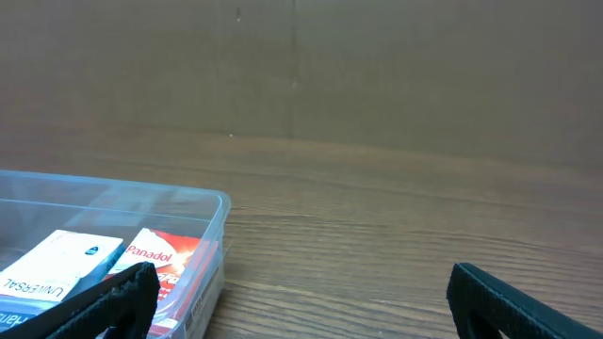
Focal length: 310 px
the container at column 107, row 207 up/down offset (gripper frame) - Down: 8.9 centimeters
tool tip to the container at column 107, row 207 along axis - 18.3 centimeters
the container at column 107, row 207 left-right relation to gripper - Left
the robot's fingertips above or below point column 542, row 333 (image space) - Above
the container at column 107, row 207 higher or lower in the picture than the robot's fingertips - Higher
